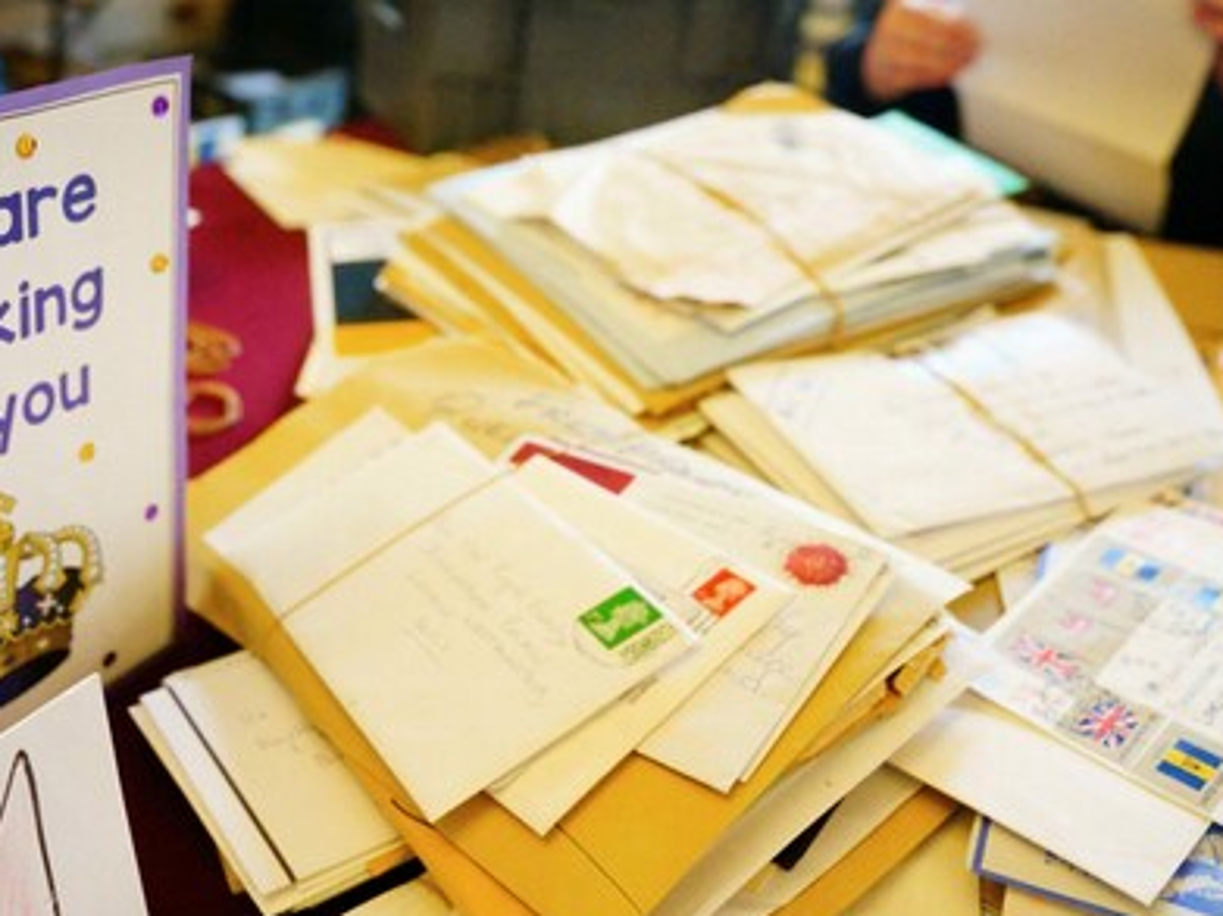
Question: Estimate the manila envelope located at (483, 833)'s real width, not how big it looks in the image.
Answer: approximately 18.6 cm

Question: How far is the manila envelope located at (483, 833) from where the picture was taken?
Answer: approximately 50.5 cm

